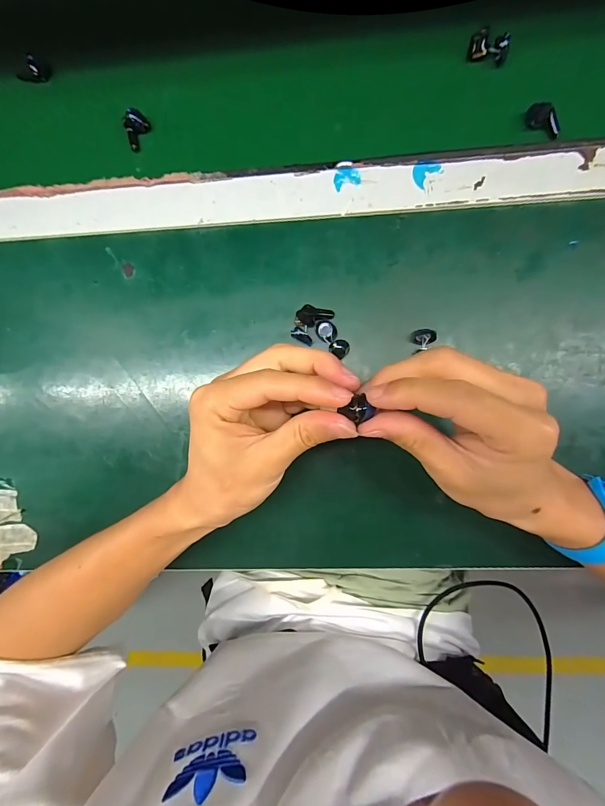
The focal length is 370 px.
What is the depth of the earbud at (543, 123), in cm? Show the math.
Edge pixels: (550, 103), (550, 140)
Physical span: about 3.0 cm
Apparent span = 140 - 103 = 37 px
Distance = focal length * physical span / apparent span = 370 * 3.0 / 37 = 30.0 cm
